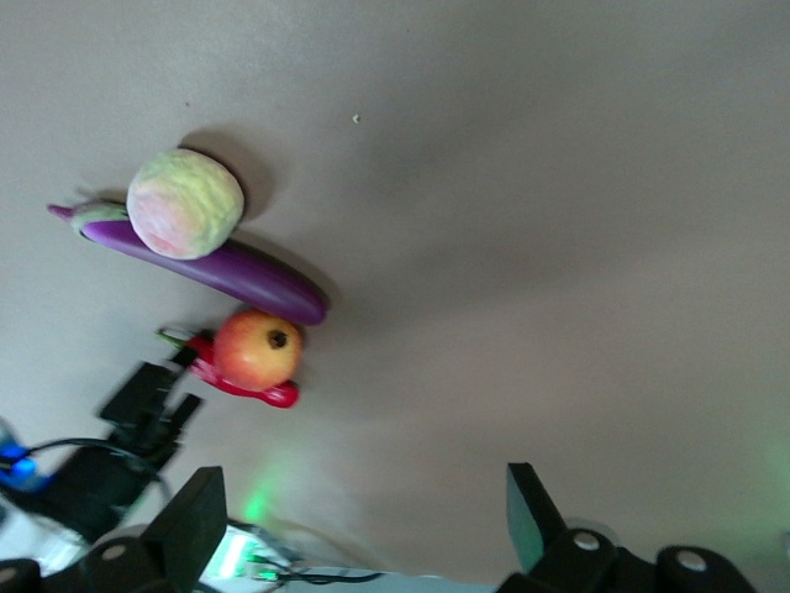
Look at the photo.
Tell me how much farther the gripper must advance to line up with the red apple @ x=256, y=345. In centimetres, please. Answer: 25.7
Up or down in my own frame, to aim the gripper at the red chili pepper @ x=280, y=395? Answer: down
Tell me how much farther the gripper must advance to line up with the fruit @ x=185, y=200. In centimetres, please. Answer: 17.6
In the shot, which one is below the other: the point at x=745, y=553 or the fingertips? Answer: the point at x=745, y=553
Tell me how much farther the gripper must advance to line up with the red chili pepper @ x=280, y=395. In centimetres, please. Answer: 35.3
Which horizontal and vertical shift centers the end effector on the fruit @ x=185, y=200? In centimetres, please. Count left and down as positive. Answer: [13.2, -10.7]
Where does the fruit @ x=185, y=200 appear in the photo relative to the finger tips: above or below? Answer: above
